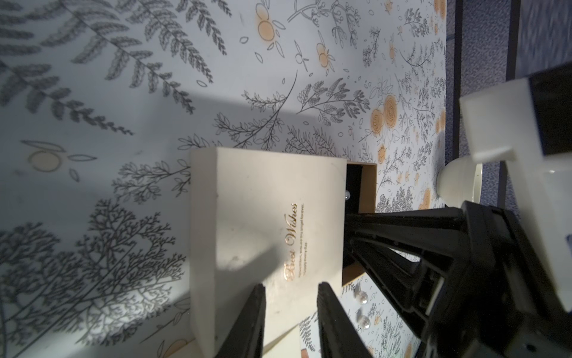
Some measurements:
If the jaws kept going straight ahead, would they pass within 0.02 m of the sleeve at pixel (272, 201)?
No
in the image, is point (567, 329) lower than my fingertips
Yes
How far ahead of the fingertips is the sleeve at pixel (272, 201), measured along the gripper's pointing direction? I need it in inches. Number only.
0.8
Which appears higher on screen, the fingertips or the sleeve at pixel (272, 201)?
The sleeve at pixel (272, 201)
